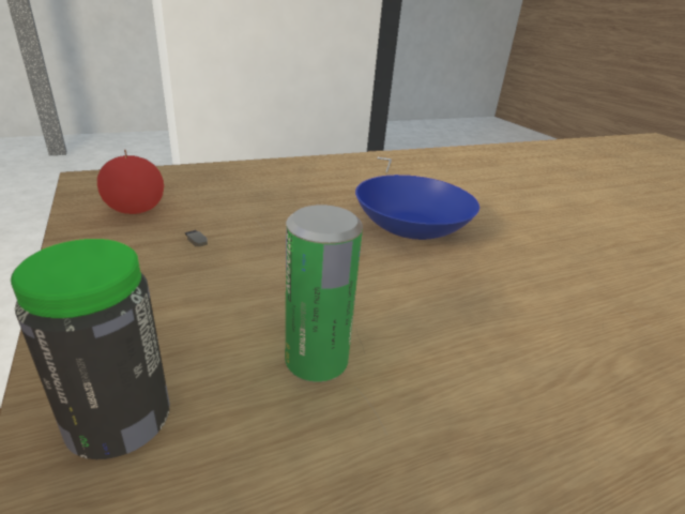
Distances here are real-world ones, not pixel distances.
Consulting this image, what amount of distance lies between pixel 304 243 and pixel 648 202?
729 mm

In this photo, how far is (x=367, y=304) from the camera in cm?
44.6

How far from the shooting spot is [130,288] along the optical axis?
24.2 cm

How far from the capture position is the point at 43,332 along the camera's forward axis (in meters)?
0.224

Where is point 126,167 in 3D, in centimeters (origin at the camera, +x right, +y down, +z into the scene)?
(-26.4, -10.9, 53.8)

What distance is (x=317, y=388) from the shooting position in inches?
13.65

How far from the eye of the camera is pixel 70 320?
225mm

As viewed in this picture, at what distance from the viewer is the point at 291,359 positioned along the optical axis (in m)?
0.345

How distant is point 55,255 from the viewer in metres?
0.247

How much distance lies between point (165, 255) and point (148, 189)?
10.6 cm

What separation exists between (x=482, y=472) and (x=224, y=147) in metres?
1.520

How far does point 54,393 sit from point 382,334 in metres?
0.256

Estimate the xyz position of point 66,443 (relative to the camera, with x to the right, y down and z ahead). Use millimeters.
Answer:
(-174, 118, 278)

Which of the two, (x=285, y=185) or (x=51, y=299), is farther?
(x=285, y=185)

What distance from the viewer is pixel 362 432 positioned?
315mm

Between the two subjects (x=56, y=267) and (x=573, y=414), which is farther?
(x=573, y=414)

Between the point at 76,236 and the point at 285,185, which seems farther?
the point at 285,185
